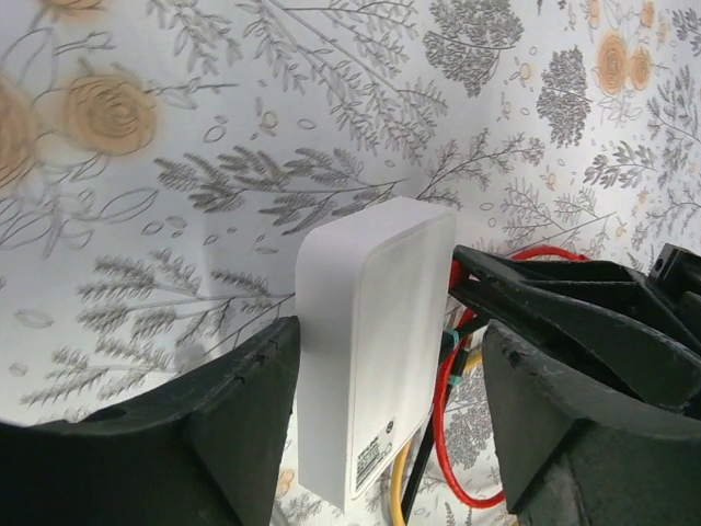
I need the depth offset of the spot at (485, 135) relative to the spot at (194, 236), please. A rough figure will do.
~3 inches
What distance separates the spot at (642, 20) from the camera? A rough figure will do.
~13 inches
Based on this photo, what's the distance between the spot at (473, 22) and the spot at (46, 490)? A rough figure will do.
~10 inches
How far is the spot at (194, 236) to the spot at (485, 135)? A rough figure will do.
~7 inches
